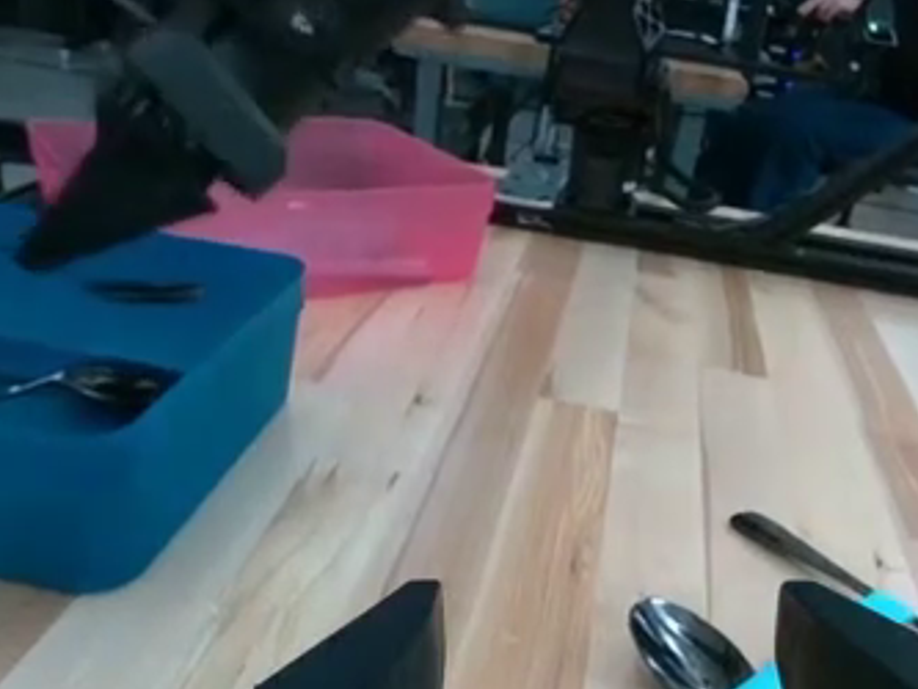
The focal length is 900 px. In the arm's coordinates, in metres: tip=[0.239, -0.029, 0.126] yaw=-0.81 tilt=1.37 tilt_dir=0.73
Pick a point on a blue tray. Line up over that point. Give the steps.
Blue tray: pixel (53, 458)
Going straight down, the gripper lands: below the picture
Gap right in the picture ≈ -0.143 m
Gap up in the picture ≈ 0.147 m
Picture right, in the arm's axes = (cos(yaw), sin(yaw)) = (cos(-0.81), sin(-0.81)) = (0.689, -0.724)
Picture up, in the arm's axes = (-sin(yaw), cos(yaw)) = (0.724, 0.689)
Move = gap right · picture right + gap up · picture up = -0.143 · (0.689, -0.724) + 0.147 · (0.724, 0.689) = (0.008, 0.205) m
Goal = tip + move = (0.239, -0.029) + (0.008, 0.205) = (0.247, 0.176) m
Distance to move = √(0.008² + 0.205²) = 0.205 m
Lined up to begin with (within 0.02 m)? 0.205 ≥ 0.02, so no
